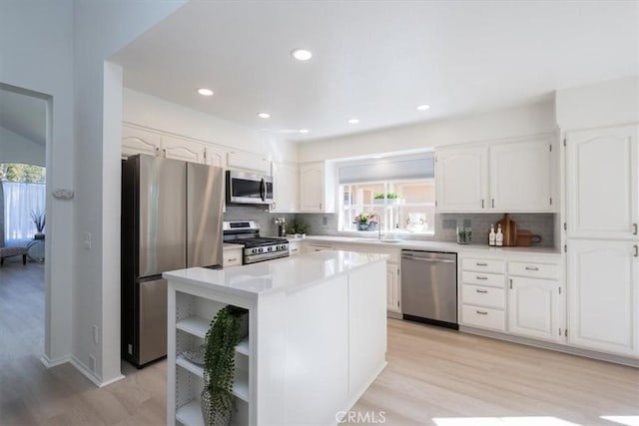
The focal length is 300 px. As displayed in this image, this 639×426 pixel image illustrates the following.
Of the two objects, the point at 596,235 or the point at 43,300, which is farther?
the point at 43,300

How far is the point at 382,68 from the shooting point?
237 cm

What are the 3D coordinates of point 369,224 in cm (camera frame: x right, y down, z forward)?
(80, 19, 471)

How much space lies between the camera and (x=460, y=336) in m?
3.21

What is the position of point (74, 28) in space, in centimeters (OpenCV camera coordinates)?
(-219, -165, 263)

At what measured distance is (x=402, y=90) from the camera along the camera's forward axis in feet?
9.19

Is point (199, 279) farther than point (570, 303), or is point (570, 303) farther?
point (570, 303)

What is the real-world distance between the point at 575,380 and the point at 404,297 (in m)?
1.67

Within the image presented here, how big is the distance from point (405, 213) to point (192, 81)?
10.8 ft

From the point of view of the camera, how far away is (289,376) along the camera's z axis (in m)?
1.45

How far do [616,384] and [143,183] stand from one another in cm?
407

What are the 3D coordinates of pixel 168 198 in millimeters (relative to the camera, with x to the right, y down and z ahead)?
(-1344, -133, 2621)

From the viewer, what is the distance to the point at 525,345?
9.83 feet

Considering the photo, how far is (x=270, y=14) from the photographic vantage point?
1.72m

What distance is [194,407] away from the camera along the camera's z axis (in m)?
1.63

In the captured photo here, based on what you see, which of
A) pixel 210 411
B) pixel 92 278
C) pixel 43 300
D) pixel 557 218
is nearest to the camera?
pixel 210 411

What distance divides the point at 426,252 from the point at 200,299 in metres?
2.67

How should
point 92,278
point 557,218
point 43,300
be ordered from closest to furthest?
1. point 92,278
2. point 557,218
3. point 43,300

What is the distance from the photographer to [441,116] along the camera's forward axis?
3.55 metres

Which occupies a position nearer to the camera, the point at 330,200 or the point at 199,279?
the point at 199,279

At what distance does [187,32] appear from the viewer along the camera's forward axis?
1.90 meters

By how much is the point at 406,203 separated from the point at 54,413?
4.22 meters

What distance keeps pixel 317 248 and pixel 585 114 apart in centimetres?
334
